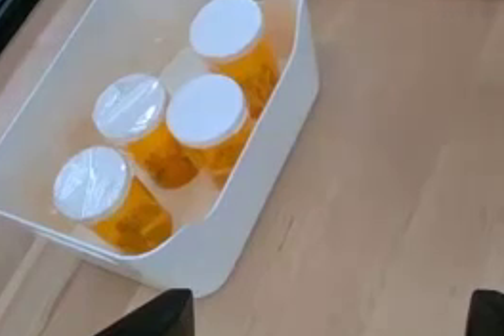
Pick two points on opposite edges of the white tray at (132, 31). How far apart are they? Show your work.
Real span ~ 15.8 cm
Opposite edges: (61, 48), (283, 159)
Span in the image = sqrt((283 - 61)**2 + (159 - 48)**2) = 248 px
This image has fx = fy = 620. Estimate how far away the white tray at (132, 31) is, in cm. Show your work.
Distance from the camera = focal length * real span / span in the image = 620 * 15.8 / 248 = 39.5 cm
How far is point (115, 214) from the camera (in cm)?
34.0
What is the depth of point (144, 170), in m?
0.39
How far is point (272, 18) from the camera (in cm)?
38.4
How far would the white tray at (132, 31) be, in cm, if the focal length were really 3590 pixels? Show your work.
Distance from the camera = focal length * real span / span in the image = 3590 * 15.8 / 248 = 228.7 cm
